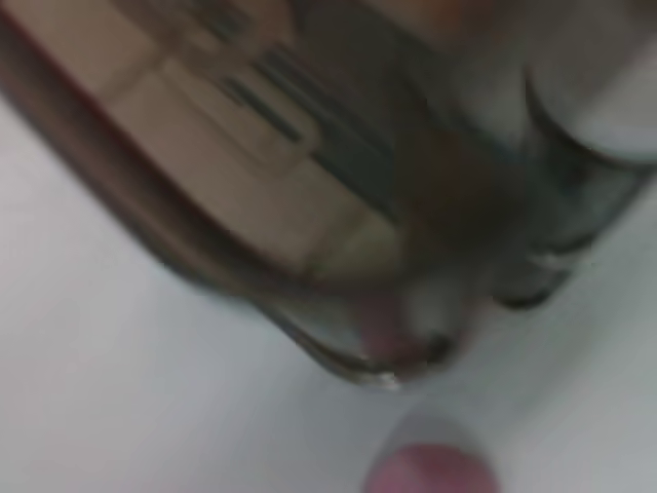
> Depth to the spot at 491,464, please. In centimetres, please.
31.3
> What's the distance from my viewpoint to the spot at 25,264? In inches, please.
13.8
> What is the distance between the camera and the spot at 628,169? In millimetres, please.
151
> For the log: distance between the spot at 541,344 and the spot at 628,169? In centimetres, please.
18.7
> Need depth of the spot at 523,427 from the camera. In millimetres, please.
315
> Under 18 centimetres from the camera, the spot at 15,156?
no
